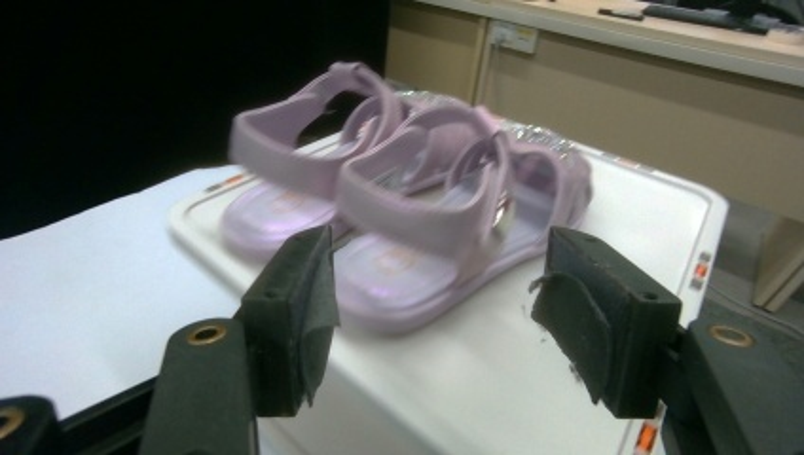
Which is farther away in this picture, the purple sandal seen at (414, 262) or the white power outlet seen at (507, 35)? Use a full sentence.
Between the purple sandal seen at (414, 262) and the white power outlet seen at (507, 35), the object deeper in the scene is the white power outlet.
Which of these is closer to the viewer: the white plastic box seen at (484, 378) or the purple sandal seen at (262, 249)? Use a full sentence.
Between the white plastic box seen at (484, 378) and the purple sandal seen at (262, 249), the lens is nearest to the white plastic box.
